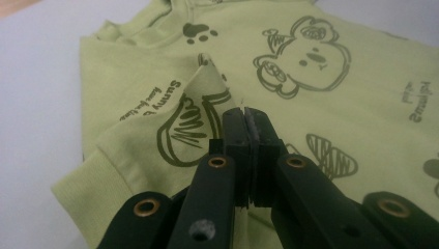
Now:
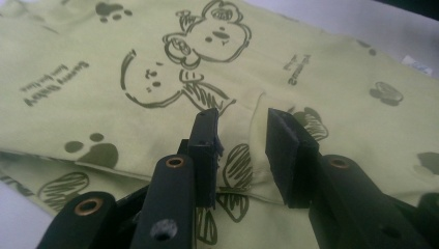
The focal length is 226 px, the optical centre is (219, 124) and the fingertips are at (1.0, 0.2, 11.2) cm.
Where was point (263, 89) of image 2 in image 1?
[378, 127]
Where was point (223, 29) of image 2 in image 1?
[316, 50]
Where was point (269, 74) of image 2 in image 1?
[384, 107]
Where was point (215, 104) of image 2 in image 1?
[322, 144]
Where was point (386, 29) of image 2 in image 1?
out of view
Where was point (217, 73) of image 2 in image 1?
[320, 104]
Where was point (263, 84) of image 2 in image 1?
[377, 120]
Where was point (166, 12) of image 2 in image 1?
[252, 32]
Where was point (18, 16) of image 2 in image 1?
[113, 40]
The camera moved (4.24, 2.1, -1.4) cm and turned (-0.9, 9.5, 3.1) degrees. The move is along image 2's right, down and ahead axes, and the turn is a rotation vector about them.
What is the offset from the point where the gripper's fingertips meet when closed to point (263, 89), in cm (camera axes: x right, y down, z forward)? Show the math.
Match in image 1: (378, 127)
Lens distortion: small
Corrected for the turn = (378, 127) rotated by (0.9, -9.5, -3.1) degrees = (327, 116)
Parallax in x = 327 - 263 = 64 px
Pixels from centre = 327 - 219 = 108 px
Depth = (focal length * move right - pixels from centre * move ahead) / parallax = (226 * 4.24 - 108 * (-1.4)) / 64 = (958.24 - (-151.2)) / 64 = 1109.44 / 64 = 17.3 cm
Right of the camera = (x - centre x) * depth / focal length = (263 - 219) * 17.3 / 226 = 3.4 cm
Down from the camera = (y - centre y) * depth / focal length = (89 - 124) * 17.3 / 226 = -2.7 cm
Offset = (right, down, depth) - fingertips = (3.4, -2.7, 17.3) - (1.0, 0.2, 11.2) = (2.4, -2.9, 6.1) cm
Between the fingers? no
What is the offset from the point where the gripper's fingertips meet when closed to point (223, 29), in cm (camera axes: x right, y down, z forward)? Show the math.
Match in image 1: (316, 50)
Lens distortion: small
Corrected for the turn = (316, 50) rotated by (0.9, -9.5, -3.1) degrees = (271, 46)
Parallax in x = 271 - 223 = 48 px
Pixels from centre = 271 - 219 = 52 px
Depth = (focal length * move right - pixels from centre * move ahead) / parallax = (226 * 4.24 - 52 * (-1.4)) / 48 = (958.24 - (-72.8)) / 48 = 1031.04 / 48 = 21.5 cm
Right of the camera = (x - centre x) * depth / focal length = (223 - 219) * 21.5 / 226 = 0.4 cm
Down from the camera = (y - centre y) * depth / focal length = (29 - 124) * 21.5 / 226 = -9.0 cm
Offset = (right, down, depth) - fingertips = (0.4, -9.0, 21.5) - (1.0, 0.2, 11.2) = (-0.6, -9.2, 10.3) cm
Between the fingers? no
